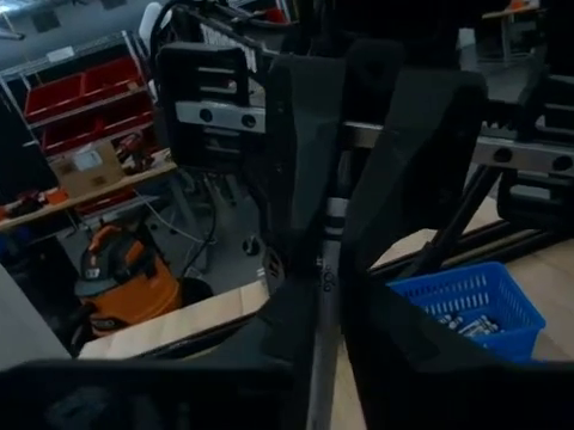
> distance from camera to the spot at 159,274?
Seen from the camera, the spot at 159,274 lies at a depth of 2.076m.
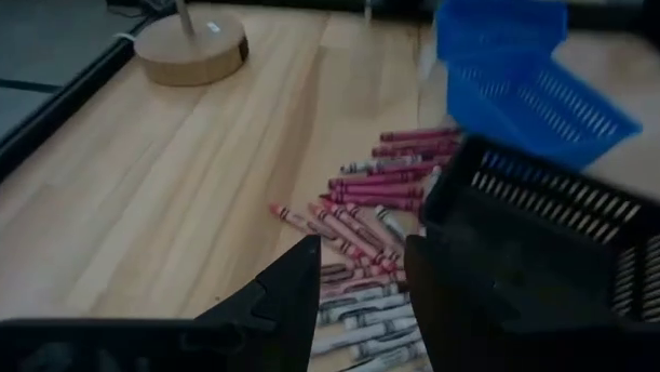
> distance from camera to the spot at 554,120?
Seen from the camera, the spot at 554,120 lies at a depth of 0.369m.
